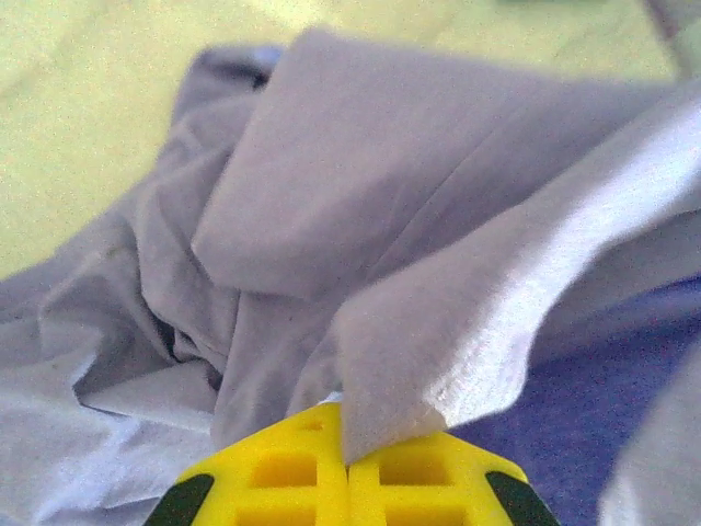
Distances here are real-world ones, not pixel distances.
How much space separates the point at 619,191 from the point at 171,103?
0.863 ft

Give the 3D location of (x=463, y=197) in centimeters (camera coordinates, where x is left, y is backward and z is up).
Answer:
(-3.4, -12.2, 1.9)

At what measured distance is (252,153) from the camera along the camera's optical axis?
17.5cm

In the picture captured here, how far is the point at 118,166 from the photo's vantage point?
0.814 feet

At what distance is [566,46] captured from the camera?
43.7 centimetres

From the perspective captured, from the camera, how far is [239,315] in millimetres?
177

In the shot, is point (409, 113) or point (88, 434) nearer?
point (409, 113)

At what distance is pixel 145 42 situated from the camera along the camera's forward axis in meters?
0.270

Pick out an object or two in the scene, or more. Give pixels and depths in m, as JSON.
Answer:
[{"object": "t-shirt", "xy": [438, 330], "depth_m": 0.078}]

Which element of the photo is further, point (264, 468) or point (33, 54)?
point (33, 54)

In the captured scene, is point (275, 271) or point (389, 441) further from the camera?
point (275, 271)

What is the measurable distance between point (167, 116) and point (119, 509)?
21.7 centimetres

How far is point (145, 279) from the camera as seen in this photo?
177 mm

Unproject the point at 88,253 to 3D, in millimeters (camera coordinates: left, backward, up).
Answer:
(116, -194, 5)

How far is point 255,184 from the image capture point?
0.170 metres

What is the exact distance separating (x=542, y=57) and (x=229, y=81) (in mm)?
321

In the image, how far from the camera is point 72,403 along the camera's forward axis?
0.531ft

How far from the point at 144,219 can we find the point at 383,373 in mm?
144
